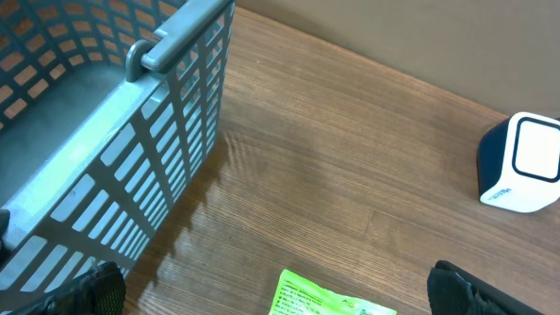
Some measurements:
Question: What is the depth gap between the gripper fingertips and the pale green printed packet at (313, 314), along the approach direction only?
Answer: 16.6 cm

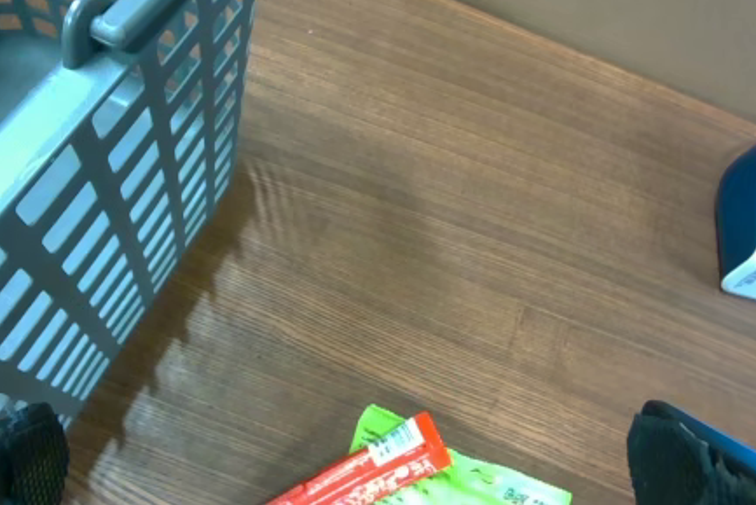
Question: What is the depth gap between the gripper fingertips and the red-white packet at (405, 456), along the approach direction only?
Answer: 17.6 cm

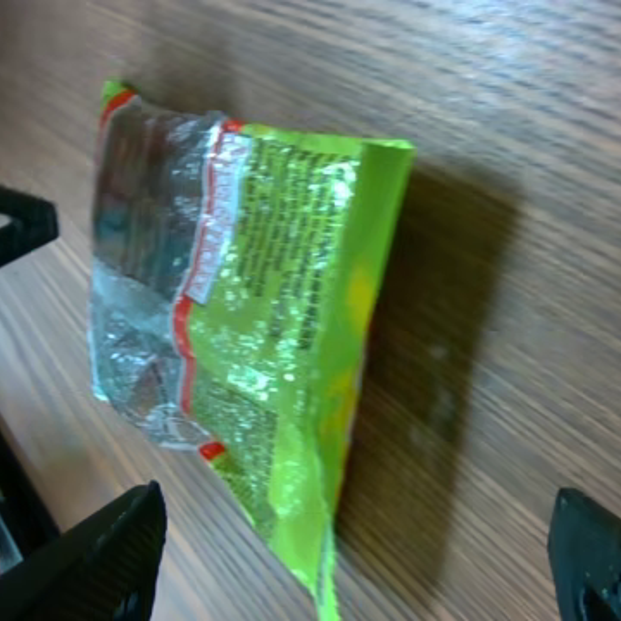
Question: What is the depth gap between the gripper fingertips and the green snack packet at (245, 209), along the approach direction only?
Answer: 6.9 cm

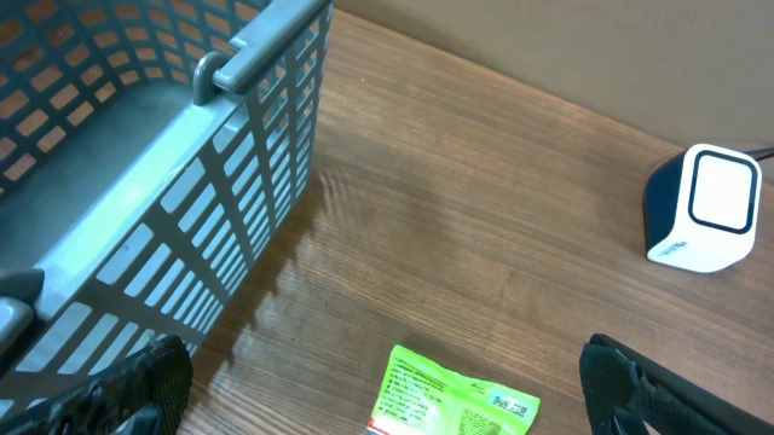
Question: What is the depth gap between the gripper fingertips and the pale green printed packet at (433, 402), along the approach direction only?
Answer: 16.6 cm

